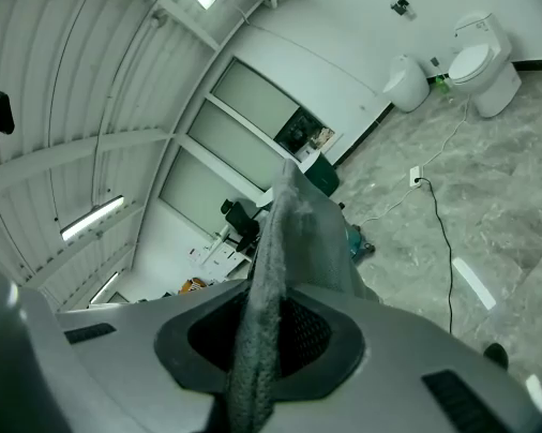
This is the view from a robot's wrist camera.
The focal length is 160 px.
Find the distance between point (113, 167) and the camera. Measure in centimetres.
approximately 180.8 centimetres

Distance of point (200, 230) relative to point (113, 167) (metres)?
approximately 2.332 metres

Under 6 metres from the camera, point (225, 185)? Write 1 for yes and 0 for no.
1

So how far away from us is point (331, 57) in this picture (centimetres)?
approximately 172.3 centimetres

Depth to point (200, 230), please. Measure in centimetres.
approximately 372.5 centimetres

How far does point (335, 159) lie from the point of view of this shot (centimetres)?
approximately 253.0 centimetres

